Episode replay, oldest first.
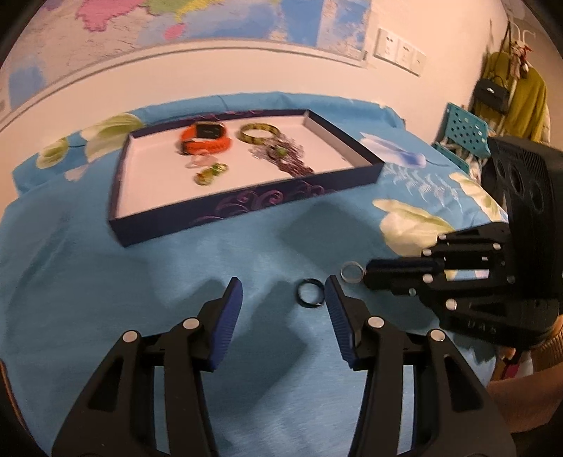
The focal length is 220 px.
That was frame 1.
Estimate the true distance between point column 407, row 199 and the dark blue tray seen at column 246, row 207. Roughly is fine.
~8 in.
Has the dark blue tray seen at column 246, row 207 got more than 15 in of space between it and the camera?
Nope.
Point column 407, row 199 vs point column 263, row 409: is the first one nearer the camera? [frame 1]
Nope.
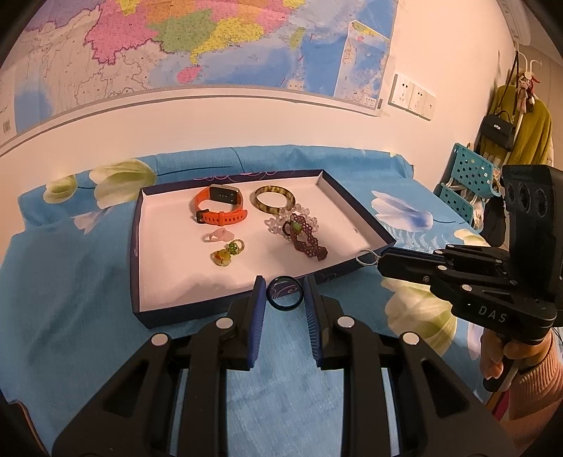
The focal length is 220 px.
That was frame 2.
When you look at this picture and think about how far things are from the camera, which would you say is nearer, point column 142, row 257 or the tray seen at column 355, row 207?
Point column 142, row 257.
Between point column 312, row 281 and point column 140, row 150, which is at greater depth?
Point column 140, row 150.
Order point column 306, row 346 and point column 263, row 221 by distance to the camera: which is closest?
Point column 306, row 346.
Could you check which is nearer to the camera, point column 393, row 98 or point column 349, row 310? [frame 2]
Point column 349, row 310.
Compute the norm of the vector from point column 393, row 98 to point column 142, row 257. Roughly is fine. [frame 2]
~24 in.
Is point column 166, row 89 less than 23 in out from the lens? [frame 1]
Yep.
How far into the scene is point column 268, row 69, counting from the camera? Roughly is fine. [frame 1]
~13 in.
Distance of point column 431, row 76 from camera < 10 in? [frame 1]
Nope.
